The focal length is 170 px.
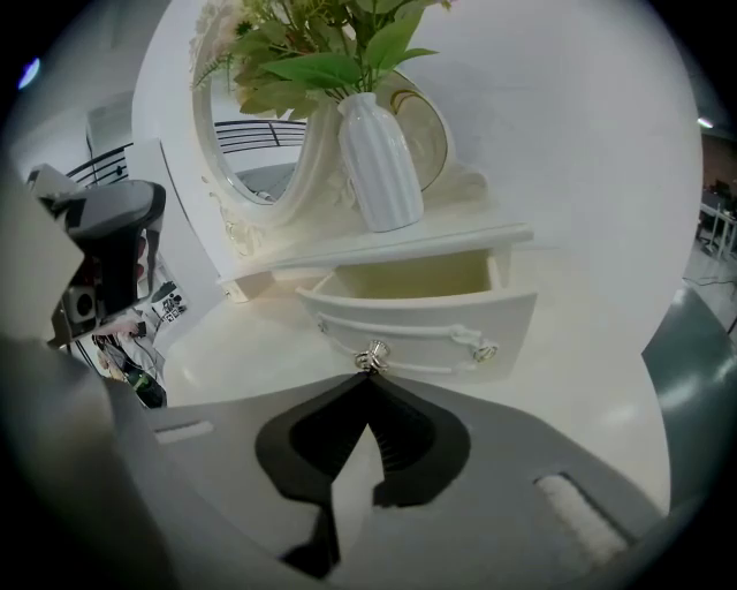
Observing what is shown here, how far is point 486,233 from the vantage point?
9.9 cm

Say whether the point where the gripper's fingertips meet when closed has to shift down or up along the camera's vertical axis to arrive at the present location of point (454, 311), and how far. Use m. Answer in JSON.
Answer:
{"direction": "up", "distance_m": 0.043}

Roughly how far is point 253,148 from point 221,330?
455.8cm

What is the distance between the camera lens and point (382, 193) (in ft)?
0.470

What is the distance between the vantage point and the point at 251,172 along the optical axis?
294.8 cm

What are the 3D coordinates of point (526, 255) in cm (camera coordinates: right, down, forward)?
(24.6, -5.6, 21.4)

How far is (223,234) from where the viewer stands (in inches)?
19.80

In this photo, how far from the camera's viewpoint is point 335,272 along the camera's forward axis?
0.599 ft

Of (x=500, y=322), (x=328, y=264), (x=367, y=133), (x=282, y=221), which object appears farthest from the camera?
(x=282, y=221)

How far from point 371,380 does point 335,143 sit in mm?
288

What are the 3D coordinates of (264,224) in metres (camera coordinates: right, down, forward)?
(-0.262, -0.168, 0.383)

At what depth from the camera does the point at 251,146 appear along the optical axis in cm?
271.6

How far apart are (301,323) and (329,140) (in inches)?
11.05

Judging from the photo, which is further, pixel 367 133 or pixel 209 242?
pixel 209 242

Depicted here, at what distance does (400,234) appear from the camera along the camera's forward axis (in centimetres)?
14.7

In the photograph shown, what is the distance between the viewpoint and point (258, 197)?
1.248 feet

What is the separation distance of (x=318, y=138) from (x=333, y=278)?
207 mm

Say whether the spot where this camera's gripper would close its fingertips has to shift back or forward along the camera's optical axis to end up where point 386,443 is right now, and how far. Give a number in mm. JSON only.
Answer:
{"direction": "back", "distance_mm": 23}

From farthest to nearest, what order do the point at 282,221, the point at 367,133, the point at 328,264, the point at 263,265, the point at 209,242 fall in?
the point at 209,242, the point at 282,221, the point at 263,265, the point at 328,264, the point at 367,133

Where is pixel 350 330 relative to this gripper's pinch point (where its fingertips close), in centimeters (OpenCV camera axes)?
(-0.7, -2.3, 2.5)

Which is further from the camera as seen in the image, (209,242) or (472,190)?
(209,242)

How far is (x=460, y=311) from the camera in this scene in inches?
3.04

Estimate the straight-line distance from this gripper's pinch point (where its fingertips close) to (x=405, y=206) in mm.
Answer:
144

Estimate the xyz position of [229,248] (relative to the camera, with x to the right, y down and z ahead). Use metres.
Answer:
(-0.513, -0.158, 0.534)

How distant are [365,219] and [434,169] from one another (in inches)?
4.62

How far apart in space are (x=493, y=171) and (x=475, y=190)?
0.203ft

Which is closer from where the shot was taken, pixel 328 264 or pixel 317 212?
pixel 328 264
